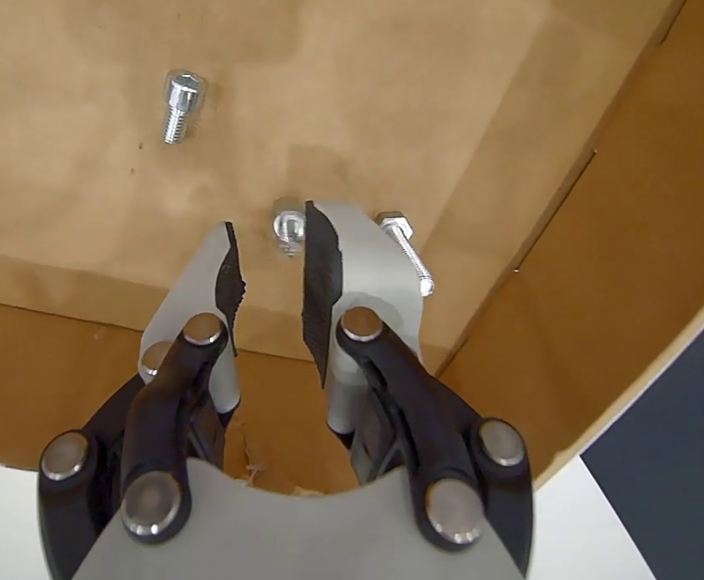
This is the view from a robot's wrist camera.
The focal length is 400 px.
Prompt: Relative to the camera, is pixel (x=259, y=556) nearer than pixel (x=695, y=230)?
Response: Yes.

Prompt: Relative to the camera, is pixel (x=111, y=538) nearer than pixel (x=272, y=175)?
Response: Yes.

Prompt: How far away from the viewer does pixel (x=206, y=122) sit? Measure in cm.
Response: 12.0

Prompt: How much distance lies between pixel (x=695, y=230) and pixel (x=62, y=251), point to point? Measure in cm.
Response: 20.6

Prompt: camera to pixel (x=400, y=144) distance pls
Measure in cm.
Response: 13.6

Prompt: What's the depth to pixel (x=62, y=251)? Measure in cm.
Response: 13.8

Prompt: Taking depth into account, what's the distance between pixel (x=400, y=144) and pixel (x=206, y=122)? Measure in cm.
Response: 6.6

